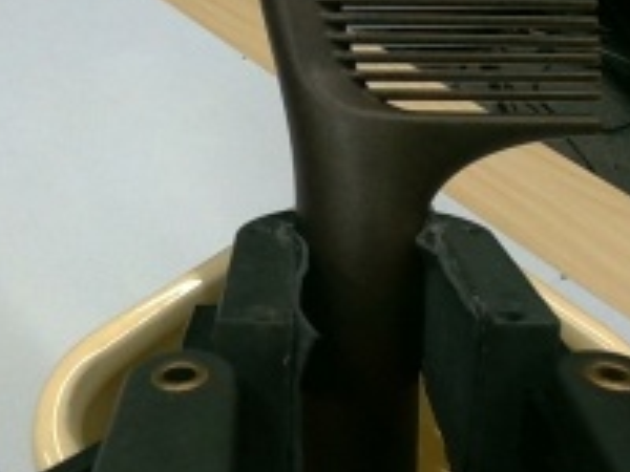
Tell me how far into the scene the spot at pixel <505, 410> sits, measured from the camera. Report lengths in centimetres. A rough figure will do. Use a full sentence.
The camera is separated from the spot at pixel <505, 410> by 8 cm.
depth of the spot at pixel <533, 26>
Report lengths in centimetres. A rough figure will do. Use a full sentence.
The spot at pixel <533, 26> lies at roughly 9 cm from the camera.
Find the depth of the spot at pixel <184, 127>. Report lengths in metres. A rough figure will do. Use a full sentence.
The range from the camera to the spot at pixel <184, 127> is 0.32 m.
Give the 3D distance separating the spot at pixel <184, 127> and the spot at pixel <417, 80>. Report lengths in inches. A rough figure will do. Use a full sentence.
In the real scene, the spot at pixel <184, 127> and the spot at pixel <417, 80> are separated by 9 in, point to point.
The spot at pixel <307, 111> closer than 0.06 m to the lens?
No.
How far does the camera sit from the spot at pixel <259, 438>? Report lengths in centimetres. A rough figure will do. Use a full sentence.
The spot at pixel <259, 438> appears at a camera distance of 8 cm.
